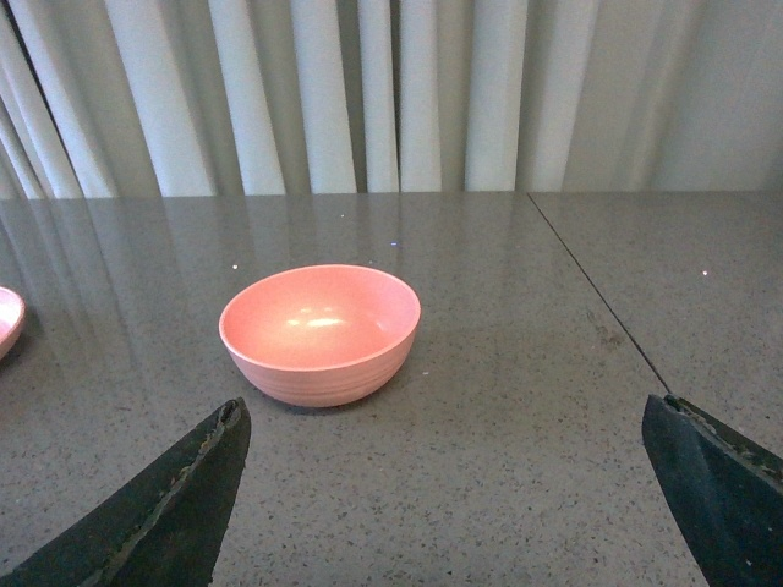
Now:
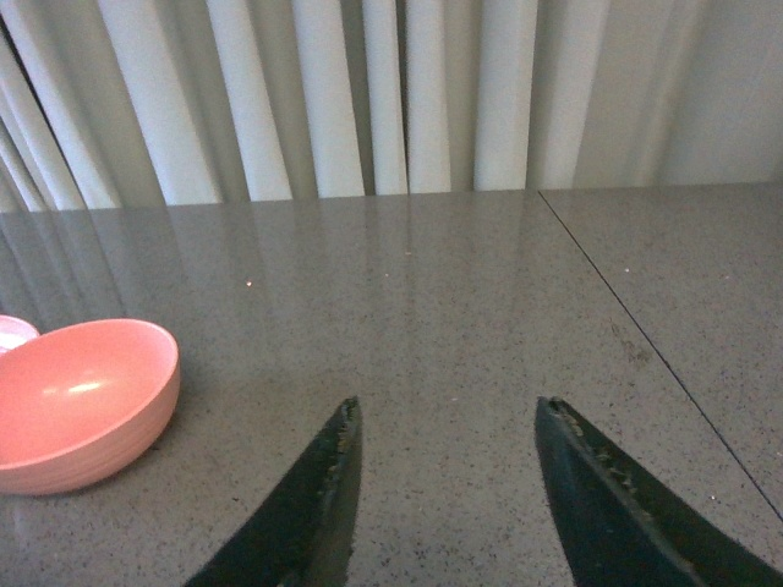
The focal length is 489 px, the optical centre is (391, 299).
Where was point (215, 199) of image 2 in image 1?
[210, 192]
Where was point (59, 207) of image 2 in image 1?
[57, 195]
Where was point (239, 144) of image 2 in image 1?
[235, 139]
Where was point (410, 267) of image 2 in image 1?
[394, 256]
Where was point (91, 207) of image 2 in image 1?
[88, 196]
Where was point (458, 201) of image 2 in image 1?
[447, 199]
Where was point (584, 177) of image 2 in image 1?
[573, 182]
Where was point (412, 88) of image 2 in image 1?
[405, 88]
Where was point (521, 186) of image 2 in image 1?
[511, 188]
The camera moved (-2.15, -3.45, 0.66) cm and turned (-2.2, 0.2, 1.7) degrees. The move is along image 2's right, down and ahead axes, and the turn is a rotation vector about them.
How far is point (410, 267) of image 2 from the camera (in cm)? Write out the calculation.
Match in image 1: (394, 256)
Lens distortion: small
Without the rotation = (394, 256) rotated by (2.2, -0.2, -1.7) degrees = (391, 237)
Disparity in y = 237 - 267 = -30 px
Pixels from centre = 237 - 299 = -62 px
Depth = (focal length × move down - pixels from centre × move ahead) / disparity = (489 × (-3.45) - (-62) × 0.66) / (-30) = (-1687.05 - (-40.92)) / (-30) = -1646.13 / (-30) = 54.9 cm
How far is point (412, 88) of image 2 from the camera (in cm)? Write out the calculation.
Match in image 1: (405, 88)
Lens distortion: small
Without the rotation = (405, 88) rotated by (2.2, -0.2, -1.7) degrees = (397, 65)
Disparity in y = 65 - 88 = -23 px
Pixels from centre = 65 - 299 = -234 px
Depth = (focal length × move down - pixels from centre × move ahead) / disparity = (489 × (-3.45) - (-234) × 0.66) / (-23) = (-1687.05 - (-154.44)) / (-23) = -1532.61 / (-23) = 66.6 cm
